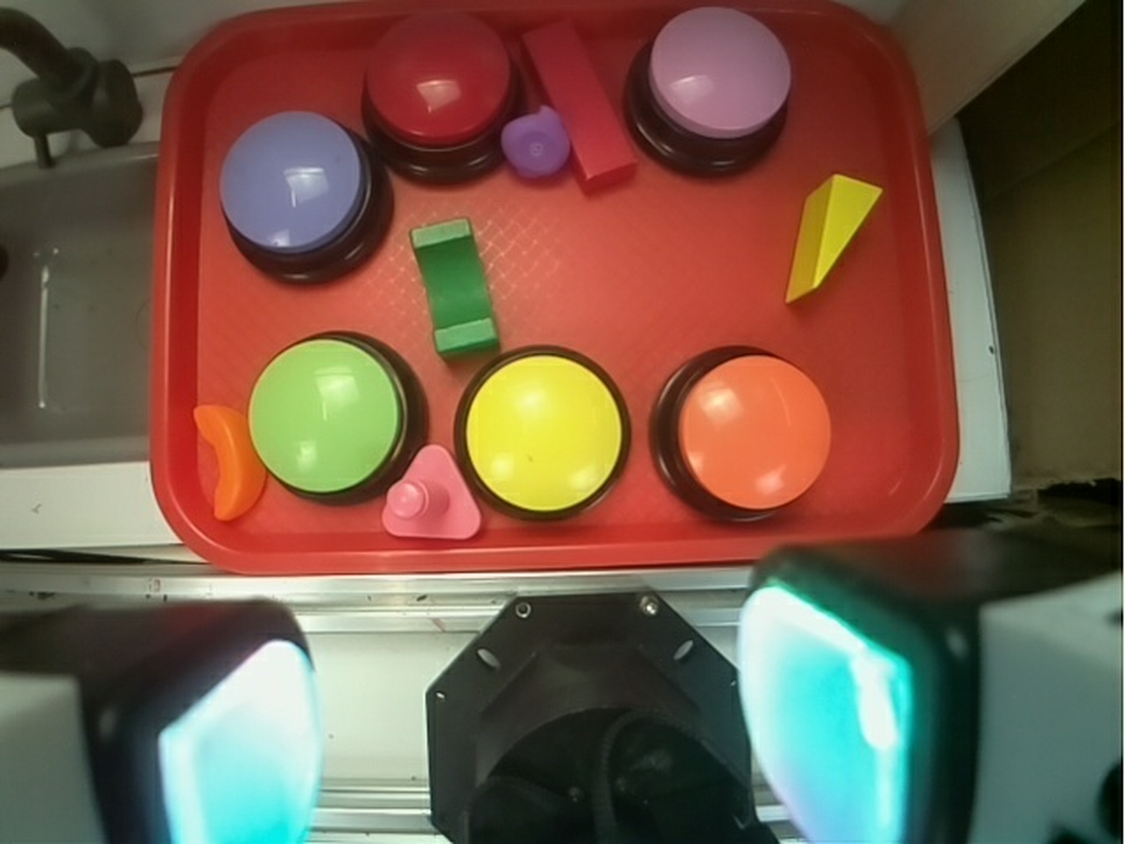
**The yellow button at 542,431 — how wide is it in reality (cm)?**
I'd say 8.2 centimetres.

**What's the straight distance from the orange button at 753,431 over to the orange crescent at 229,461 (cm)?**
About 26.0 centimetres, straight-line.

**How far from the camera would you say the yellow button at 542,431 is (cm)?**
Its depth is about 27.1 centimetres.

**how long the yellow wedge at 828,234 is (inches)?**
It comes to about 2.3 inches.

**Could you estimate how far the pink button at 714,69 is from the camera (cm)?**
Roughly 28.5 centimetres from the viewpoint.

